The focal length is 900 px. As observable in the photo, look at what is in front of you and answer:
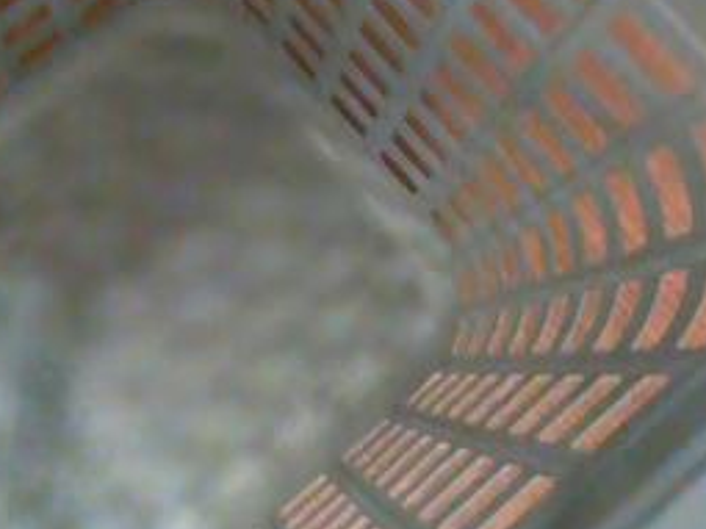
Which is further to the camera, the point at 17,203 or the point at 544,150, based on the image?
the point at 17,203

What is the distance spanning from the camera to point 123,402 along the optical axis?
1.337 ft

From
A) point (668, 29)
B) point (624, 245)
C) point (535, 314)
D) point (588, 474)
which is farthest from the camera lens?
point (535, 314)

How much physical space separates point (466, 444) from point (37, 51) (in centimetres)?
27.2

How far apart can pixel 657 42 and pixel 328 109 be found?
22.8 centimetres

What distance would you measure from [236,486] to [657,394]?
0.800 feet

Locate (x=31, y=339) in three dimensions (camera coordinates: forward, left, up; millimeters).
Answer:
(408, 150, -35)

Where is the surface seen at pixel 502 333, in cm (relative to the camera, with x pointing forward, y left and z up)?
(36.9, -5.9, -2.8)

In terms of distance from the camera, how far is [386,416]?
1.367 feet

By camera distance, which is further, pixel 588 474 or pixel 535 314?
pixel 535 314

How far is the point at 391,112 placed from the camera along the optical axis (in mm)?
385

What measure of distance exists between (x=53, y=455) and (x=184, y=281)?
0.099 m

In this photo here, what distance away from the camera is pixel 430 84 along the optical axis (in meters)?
0.340

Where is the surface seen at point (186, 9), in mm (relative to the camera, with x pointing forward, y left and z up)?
(440, 83, 127)

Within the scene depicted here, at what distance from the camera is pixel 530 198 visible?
1.104 ft

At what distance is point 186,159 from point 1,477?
0.170 m

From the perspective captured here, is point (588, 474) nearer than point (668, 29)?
Yes

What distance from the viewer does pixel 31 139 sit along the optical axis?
423 millimetres

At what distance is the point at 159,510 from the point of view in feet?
1.316

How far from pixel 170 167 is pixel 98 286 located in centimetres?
6.7

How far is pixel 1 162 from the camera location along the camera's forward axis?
419 mm

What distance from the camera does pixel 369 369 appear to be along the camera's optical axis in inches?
16.57

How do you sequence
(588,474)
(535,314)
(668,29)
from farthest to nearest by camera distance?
(535,314) > (668,29) > (588,474)
